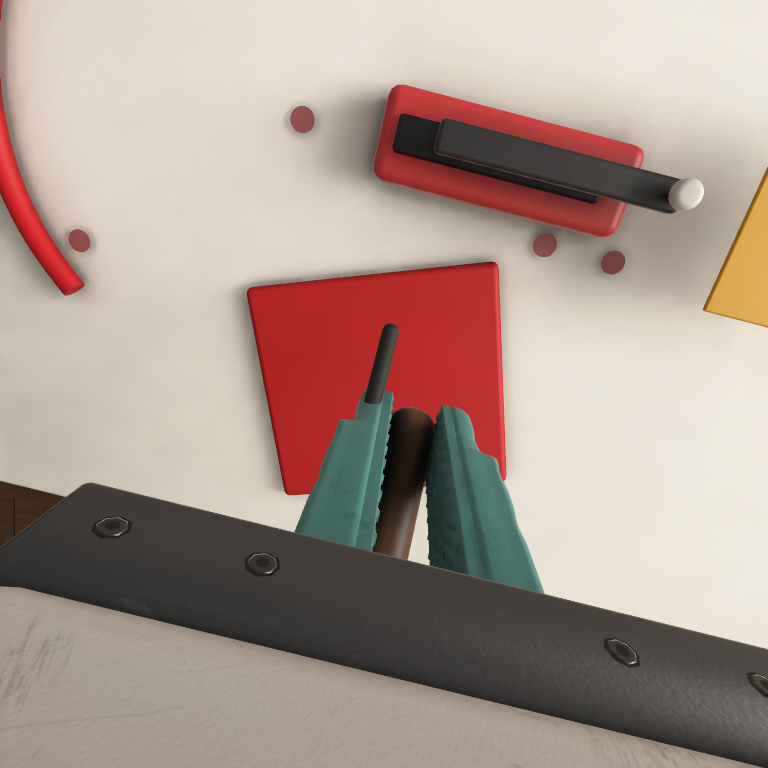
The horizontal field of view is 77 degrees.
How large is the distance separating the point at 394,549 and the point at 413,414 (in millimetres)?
46

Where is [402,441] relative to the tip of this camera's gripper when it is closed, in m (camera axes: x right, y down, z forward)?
(-0.003, 0.004, -0.017)

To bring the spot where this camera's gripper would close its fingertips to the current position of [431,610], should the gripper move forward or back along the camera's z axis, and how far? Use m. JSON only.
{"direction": "back", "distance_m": 0.120}

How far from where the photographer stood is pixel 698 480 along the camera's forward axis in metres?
0.379

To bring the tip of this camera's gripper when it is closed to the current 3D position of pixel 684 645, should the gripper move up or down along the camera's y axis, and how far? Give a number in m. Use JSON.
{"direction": "down", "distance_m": 0.022}

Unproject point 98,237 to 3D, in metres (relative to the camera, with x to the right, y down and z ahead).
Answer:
(-0.207, -0.106, 0.351)

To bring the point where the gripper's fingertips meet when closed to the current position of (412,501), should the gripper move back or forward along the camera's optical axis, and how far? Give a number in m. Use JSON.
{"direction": "back", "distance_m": 0.021}

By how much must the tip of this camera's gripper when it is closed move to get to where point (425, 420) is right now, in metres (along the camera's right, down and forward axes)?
(0.005, -0.003, -0.013)

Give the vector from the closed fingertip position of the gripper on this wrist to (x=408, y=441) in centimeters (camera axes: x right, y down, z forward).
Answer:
(-0.1, 0.4, -1.7)

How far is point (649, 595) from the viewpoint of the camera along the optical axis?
0.414 m

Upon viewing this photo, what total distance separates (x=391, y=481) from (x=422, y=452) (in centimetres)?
1.5

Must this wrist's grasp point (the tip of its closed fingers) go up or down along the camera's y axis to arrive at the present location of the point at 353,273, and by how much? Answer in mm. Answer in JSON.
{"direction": "up", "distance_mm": 95}

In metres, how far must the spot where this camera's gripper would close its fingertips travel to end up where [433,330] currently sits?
0.172

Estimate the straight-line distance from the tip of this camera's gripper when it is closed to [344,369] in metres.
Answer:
0.181

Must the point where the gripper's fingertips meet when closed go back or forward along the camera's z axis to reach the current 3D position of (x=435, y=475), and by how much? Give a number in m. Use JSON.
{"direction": "back", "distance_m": 0.030}

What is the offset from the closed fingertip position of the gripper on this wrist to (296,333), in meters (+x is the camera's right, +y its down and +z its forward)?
(-0.073, -0.053, 0.168)

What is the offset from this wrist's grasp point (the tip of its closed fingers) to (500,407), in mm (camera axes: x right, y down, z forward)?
(77, 1, 176)

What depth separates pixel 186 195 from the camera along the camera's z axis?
0.338 meters

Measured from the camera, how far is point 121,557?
0.061 meters
